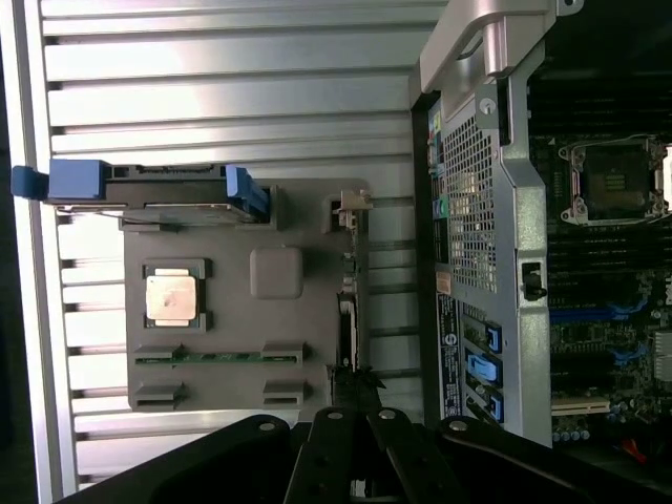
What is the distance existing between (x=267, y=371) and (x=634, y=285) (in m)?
0.341

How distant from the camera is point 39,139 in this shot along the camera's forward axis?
0.369 m

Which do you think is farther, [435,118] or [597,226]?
[597,226]

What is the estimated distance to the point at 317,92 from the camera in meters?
0.375

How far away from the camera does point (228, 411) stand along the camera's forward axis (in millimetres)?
380

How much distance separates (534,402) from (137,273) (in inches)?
12.80

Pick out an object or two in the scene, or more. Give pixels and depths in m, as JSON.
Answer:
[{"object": "grey holder", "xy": [231, 315], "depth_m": 0.372}, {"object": "gpu", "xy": [348, 319], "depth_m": 0.300}]

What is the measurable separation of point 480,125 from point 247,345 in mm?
266

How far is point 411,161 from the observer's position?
1.242 feet

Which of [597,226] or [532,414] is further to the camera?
[597,226]

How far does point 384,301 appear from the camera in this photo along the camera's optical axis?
383 millimetres

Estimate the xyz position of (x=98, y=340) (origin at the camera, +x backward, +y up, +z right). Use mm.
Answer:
(-377, -77, -218)

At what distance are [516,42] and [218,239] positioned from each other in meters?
0.271

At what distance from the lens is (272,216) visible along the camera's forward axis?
1.094 ft

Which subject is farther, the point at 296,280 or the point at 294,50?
the point at 294,50

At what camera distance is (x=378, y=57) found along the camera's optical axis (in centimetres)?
37.4

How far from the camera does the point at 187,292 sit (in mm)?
355

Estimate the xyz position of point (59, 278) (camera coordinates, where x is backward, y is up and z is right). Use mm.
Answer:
(-373, -20, -251)
